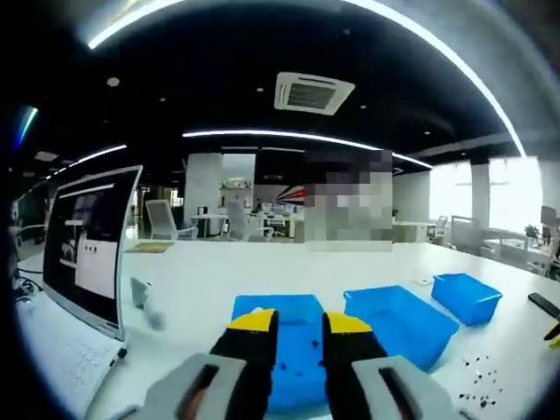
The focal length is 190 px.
Now find how far point [168, 344] is from point [222, 348]. Give it in m. Round it. Digits only. -> 0.22
Now find how far point [368, 272] is from point [308, 94]. Give it in m. Round it. Digits only. -> 2.41
Now find how far point [241, 329] is from point [281, 79]. Give it in m. Round it. Digits only. -> 2.42
